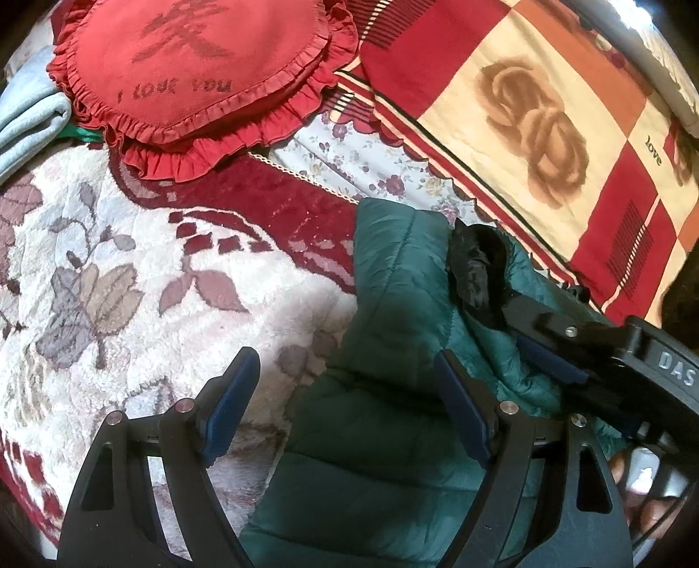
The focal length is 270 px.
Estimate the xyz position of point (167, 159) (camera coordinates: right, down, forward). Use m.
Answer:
(-0.211, -0.150, 0.241)

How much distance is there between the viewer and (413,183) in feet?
0.97

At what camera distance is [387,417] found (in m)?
0.13

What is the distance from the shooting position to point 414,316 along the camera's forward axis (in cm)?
15.8

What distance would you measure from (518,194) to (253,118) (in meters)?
0.34

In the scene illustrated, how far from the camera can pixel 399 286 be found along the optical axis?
0.560ft

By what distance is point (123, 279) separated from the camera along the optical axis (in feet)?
0.58

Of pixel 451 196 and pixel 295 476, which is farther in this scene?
pixel 451 196

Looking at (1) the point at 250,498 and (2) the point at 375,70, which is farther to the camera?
(2) the point at 375,70

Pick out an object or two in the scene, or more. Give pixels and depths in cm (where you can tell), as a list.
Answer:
- dark green quilted puffer jacket (393, 393): 14.0 cm
- black cuff (475, 266): 15.1 cm
- light blue folded cloth (26, 122)
- floral plush blanket (109, 284)
- red heart-shaped ruffled cushion (205, 74): 19.1 cm
- red-and-cream rose blanket (537, 109): 22.9 cm

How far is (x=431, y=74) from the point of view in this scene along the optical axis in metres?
0.24

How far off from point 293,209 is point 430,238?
15.9cm

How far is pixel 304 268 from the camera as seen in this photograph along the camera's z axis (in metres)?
0.23

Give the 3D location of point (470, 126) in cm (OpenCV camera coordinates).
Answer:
(15.0, -19.2, 25.8)

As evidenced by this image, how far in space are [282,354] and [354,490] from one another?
0.09m

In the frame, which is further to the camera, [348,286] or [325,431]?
[348,286]

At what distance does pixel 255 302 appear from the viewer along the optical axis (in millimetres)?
194

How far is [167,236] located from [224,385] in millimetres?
214
